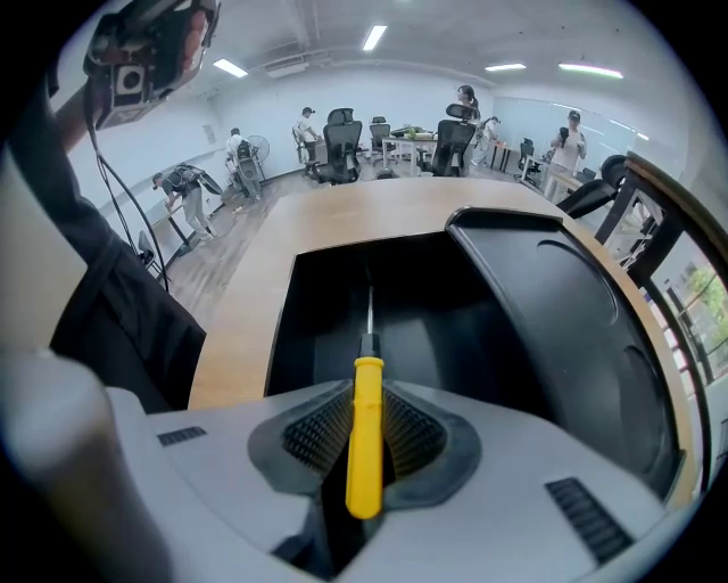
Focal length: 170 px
[request] how far is the point at x=246, y=257 from the point at x=473, y=268 in real life
[inches] A rough figure will do. Write numbers in words.
[reply] twelve inches
[request] What distance separates the point at x=408, y=333 from the camera? [inches] A rough figure will do. Write numbers in words.
[reply] six inches
[request] Camera-to-screwdriver at x=364, y=438 range? [inches] A rough figure will do. Write numbers in words.
[reply] three inches
[request] What depth would a depth sensor at the camera report for the point at x=366, y=166? [inches] A rough figure will do. Write numbers in words.
[reply] one hundred thirty-five inches
[request] How much farther off is the point at x=225, y=247 than the point at x=289, y=262? [inches] A rough figure will do. Write numbers in words.
[reply] sixty-four inches
[request] Depth reading at the point at x=246, y=257? [inches] A rough figure will do. Write numbers in words.
[reply] ten inches
